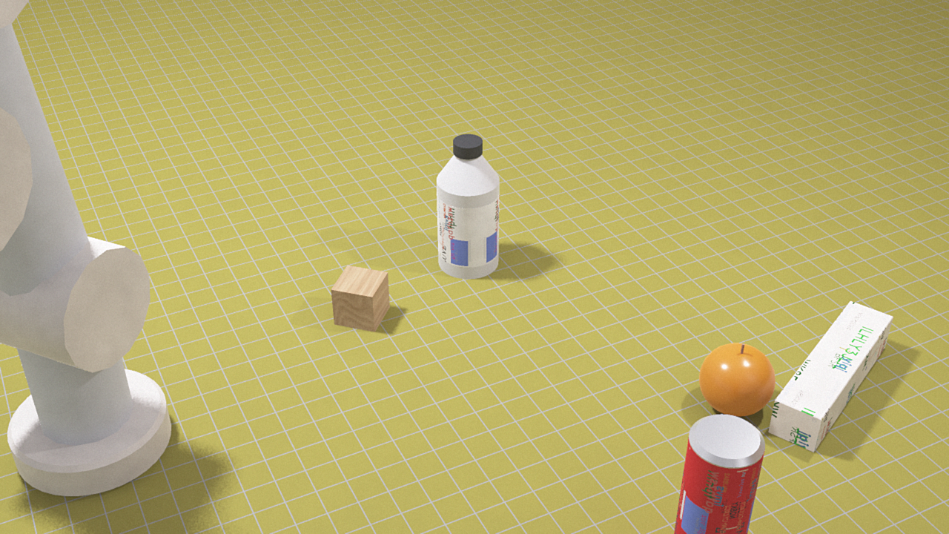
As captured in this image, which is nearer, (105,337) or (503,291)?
(105,337)

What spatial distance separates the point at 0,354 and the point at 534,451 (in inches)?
20.75

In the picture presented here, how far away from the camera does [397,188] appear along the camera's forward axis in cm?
131.0

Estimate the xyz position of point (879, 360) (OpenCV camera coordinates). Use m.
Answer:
(0.387, 0.089, 1.046)

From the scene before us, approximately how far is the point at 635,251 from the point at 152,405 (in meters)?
0.538

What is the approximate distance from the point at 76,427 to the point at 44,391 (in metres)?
0.042

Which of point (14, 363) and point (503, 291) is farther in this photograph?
point (503, 291)

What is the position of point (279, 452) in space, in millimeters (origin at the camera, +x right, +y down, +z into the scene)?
(-168, 161, 946)

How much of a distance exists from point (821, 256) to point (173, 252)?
0.707 meters

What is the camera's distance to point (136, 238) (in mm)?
1222

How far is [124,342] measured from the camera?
0.872 meters

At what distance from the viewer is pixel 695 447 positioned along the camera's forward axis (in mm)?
765

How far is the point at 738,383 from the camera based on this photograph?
94.5 cm

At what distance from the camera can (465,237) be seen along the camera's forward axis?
1.126 m

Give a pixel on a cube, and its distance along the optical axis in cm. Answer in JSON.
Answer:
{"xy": [360, 298], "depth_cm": 106.4}

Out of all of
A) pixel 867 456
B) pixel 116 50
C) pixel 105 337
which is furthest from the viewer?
pixel 116 50

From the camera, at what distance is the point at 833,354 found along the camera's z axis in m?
0.993

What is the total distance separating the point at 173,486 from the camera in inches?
35.97
